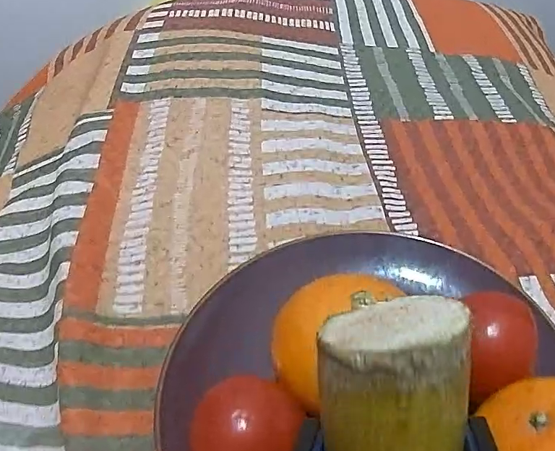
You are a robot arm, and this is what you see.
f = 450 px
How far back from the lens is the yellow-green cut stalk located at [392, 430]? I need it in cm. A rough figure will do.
about 8 centimeters

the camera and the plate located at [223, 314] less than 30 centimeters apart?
yes

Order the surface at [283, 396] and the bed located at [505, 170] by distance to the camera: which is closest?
the surface at [283, 396]

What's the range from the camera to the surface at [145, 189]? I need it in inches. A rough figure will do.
about 11 inches

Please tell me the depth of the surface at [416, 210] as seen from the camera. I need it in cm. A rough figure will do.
about 28 centimeters

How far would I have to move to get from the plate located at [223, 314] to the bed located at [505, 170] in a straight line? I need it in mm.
about 244 millimeters

